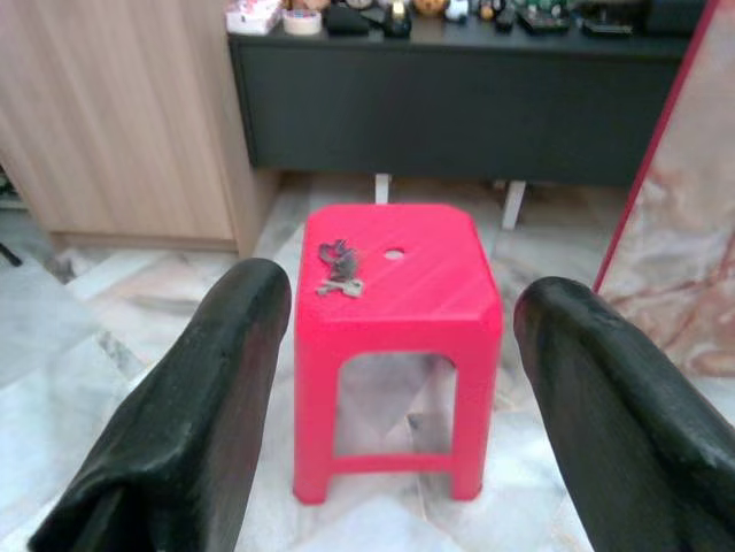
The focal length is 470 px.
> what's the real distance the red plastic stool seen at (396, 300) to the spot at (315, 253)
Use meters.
~0.143 meters
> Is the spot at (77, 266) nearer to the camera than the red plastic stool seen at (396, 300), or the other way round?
The red plastic stool seen at (396, 300)
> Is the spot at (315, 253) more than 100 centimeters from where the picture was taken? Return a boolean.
False
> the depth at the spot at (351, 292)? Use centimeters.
~58.0 centimeters
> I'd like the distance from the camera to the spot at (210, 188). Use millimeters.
~1124 millimeters
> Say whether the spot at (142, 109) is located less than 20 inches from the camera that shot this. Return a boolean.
False
